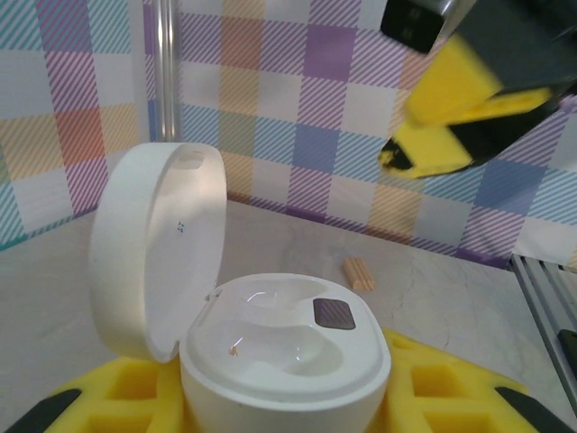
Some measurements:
Question: From where this photo was taken, how far away is the spot at pixel (261, 147)?
Answer: The spot at pixel (261, 147) lies at roughly 75.0 cm from the camera.

Question: Camera distance of the short tan ribbed peg located at (360, 273)?
Answer: The camera depth at the short tan ribbed peg located at (360, 273) is 50.7 cm.

Question: Tell me how far into the scene the charging case located at (284, 346) sits, measured from the camera.
Answer: The range from the camera to the charging case located at (284, 346) is 6.3 cm.

Question: Using depth, how far is the short tan ribbed peg located at (360, 273) from the spot at pixel (488, 167)?
Answer: Measured in 3D, the distance from the short tan ribbed peg located at (360, 273) to the spot at pixel (488, 167) is 31.3 cm.

Question: closer one? the spot at pixel (155, 23) / the spot at pixel (489, 312)
Answer: Of the two, the spot at pixel (155, 23) and the spot at pixel (489, 312), the one nearest the camera is the spot at pixel (489, 312).

